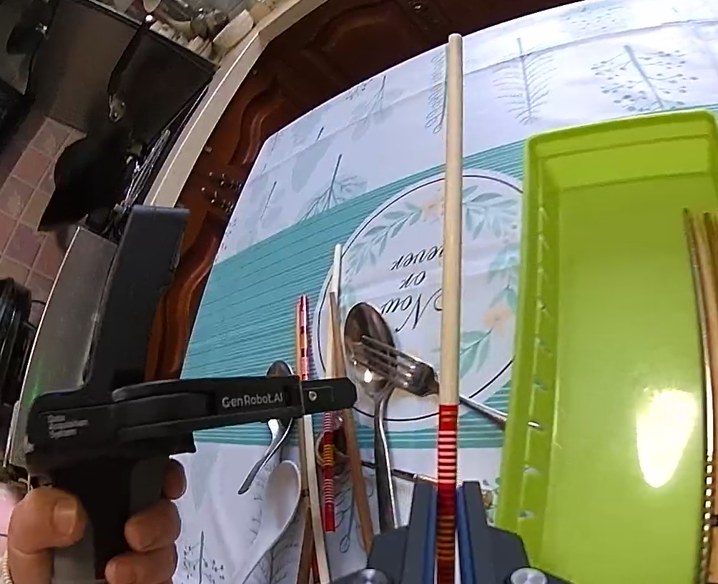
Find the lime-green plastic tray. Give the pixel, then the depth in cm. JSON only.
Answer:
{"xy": [615, 189], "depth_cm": 23.3}

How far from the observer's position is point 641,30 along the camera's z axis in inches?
11.48

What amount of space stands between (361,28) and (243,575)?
37.09 inches

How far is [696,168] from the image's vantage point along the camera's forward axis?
0.648 ft

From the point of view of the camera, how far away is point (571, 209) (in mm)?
247

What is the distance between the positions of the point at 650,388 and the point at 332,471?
0.636ft

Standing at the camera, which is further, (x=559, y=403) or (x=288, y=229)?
(x=288, y=229)

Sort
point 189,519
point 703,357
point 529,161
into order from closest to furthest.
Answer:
point 703,357
point 529,161
point 189,519

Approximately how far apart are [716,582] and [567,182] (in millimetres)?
240

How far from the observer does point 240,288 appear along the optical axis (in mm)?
484

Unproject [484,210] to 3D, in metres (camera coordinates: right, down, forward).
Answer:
(0.086, -0.060, 0.299)

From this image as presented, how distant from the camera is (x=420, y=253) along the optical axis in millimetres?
320

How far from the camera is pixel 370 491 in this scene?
0.827 feet

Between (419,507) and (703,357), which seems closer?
(419,507)

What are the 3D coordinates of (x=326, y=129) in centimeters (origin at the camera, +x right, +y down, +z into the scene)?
(-4.8, -21.1, 54.2)

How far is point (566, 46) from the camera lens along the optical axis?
33.9cm

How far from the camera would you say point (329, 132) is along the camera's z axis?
53.0 centimetres

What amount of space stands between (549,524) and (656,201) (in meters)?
0.193
